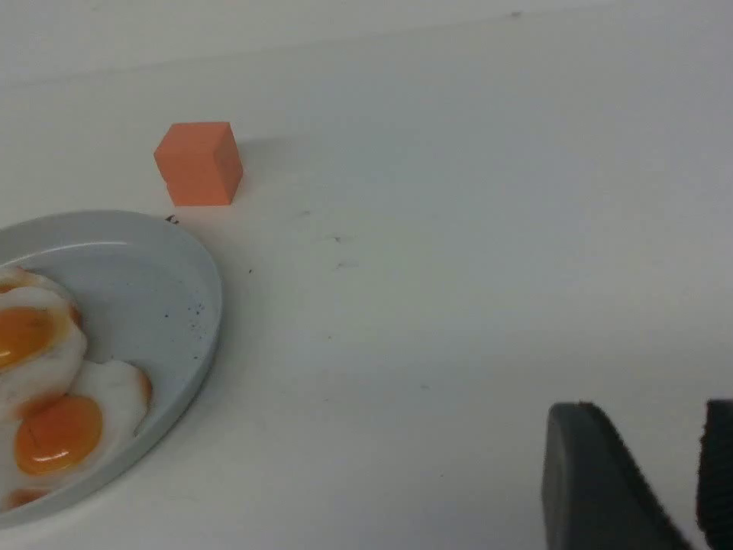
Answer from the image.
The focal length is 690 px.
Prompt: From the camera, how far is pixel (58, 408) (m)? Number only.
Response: 0.29

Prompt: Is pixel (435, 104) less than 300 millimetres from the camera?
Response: no

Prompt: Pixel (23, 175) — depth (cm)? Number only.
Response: 46

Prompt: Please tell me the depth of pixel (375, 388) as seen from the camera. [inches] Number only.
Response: 12

